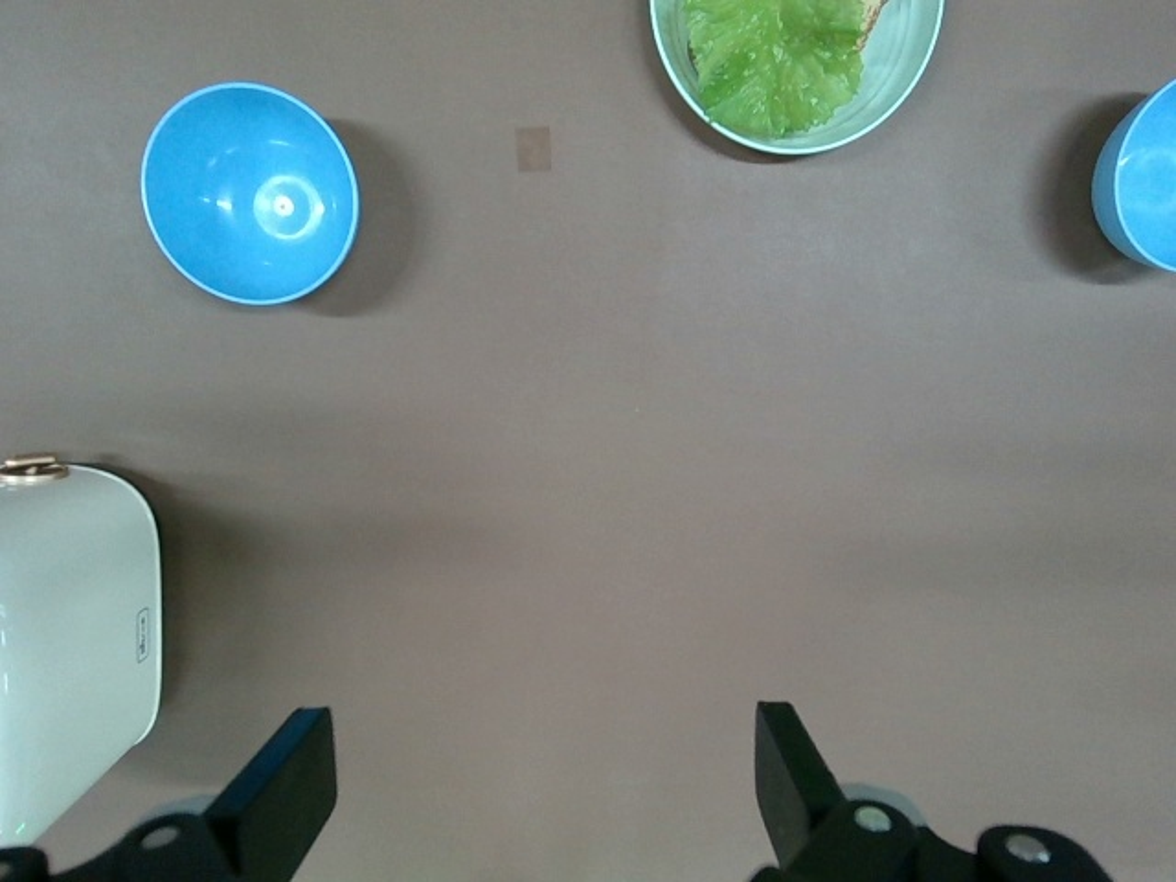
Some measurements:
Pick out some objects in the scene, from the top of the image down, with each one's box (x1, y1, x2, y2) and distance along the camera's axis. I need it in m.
- light green bowl: [650, 0, 944, 154], 0.491 m
- green lettuce leaf: [684, 0, 864, 140], 0.470 m
- blue bowl: [141, 83, 360, 305], 0.488 m
- white toaster: [0, 456, 162, 847], 0.445 m

